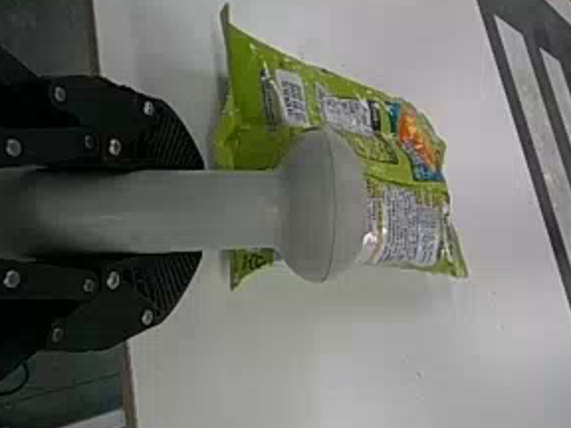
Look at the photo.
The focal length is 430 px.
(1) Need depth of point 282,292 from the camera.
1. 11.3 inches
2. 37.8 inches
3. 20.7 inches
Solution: 1
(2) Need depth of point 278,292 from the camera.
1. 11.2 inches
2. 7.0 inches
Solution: 1
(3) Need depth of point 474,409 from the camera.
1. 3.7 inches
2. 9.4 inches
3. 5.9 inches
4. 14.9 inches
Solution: 4
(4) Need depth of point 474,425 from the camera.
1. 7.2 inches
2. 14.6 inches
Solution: 2
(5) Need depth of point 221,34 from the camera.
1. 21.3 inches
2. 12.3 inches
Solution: 2
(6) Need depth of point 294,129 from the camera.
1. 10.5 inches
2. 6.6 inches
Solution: 1
